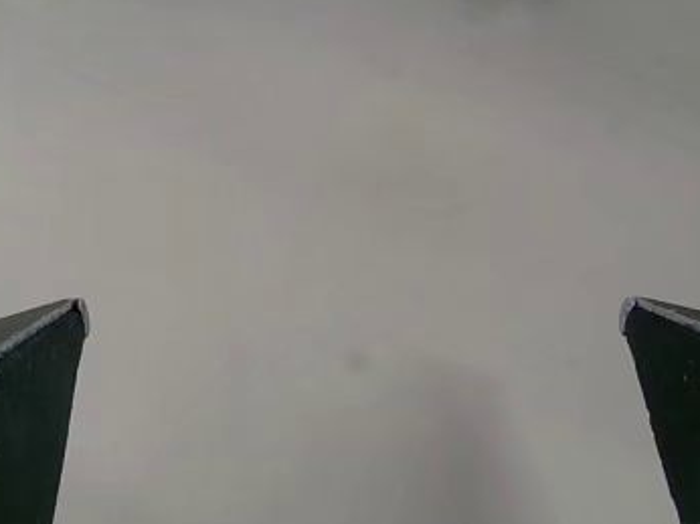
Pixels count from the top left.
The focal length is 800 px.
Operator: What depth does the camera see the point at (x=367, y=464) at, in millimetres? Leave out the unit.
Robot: 128
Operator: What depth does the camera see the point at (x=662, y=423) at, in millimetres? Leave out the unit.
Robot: 94
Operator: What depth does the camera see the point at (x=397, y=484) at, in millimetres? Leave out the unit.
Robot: 127
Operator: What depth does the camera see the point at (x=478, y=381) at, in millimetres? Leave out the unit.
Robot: 139
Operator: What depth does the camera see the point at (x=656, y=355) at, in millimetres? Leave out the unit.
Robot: 98
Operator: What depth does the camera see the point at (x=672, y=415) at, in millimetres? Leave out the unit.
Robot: 91
